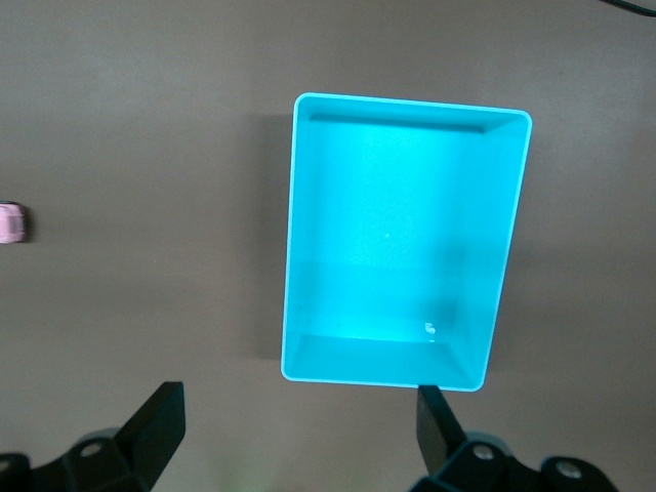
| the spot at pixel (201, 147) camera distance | 48.9 centimetres |
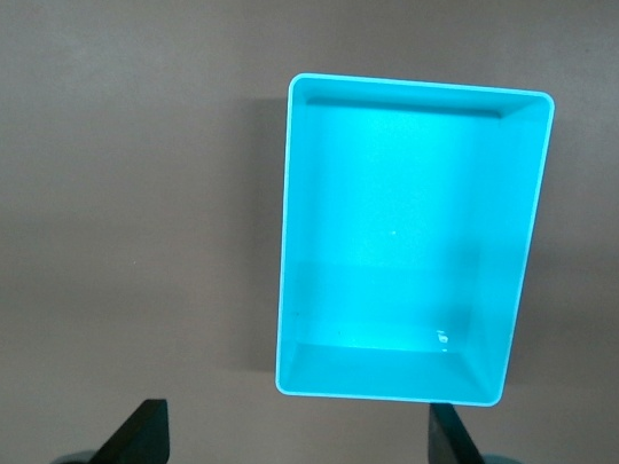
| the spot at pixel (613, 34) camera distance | 45.9 centimetres |
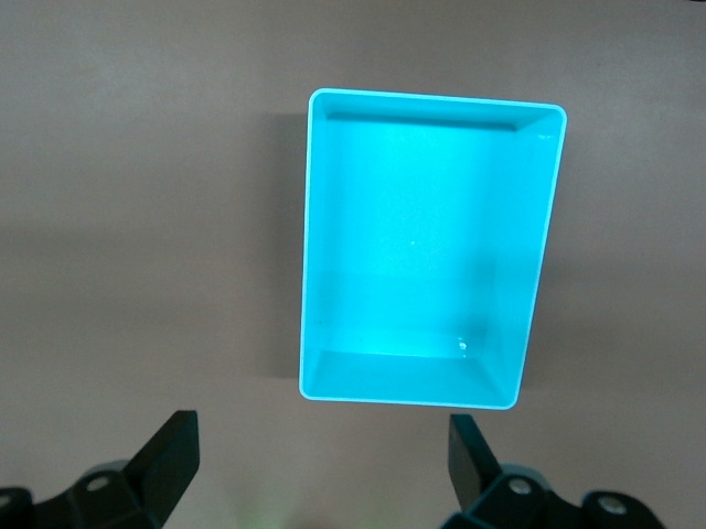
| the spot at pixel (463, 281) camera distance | 52.5 centimetres |
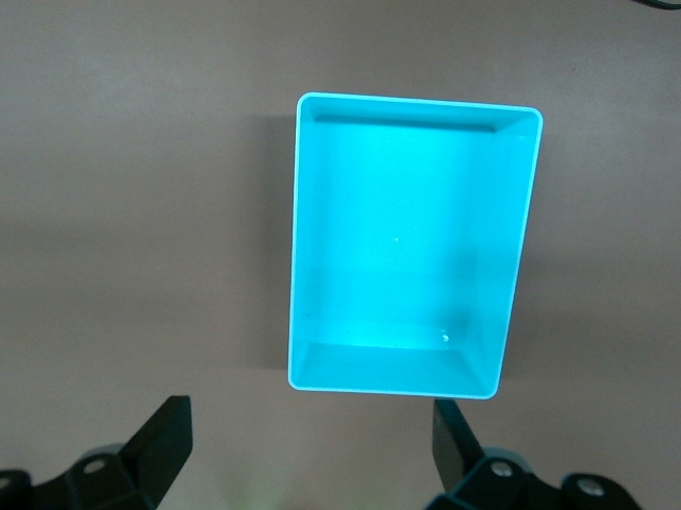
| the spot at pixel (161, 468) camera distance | 12.5 centimetres |
